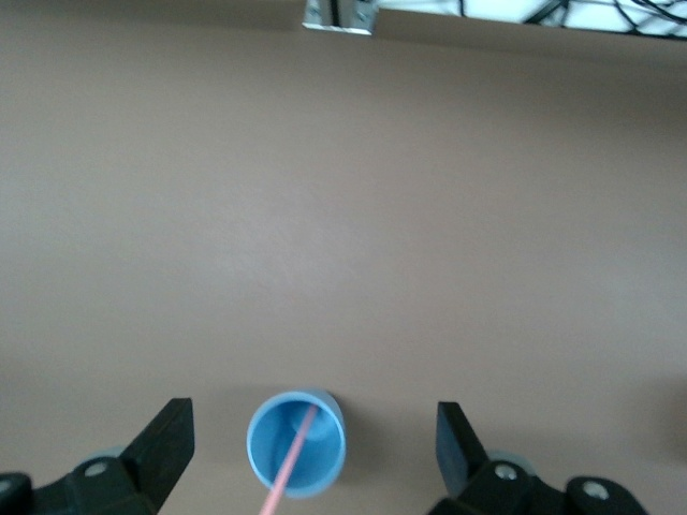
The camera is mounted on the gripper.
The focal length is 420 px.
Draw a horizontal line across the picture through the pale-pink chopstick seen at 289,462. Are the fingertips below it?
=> no
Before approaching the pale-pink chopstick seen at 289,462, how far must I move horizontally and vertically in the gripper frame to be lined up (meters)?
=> left by 0.033m; down by 0.119m
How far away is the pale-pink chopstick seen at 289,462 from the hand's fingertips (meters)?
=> 0.195m
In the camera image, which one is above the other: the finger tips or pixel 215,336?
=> pixel 215,336
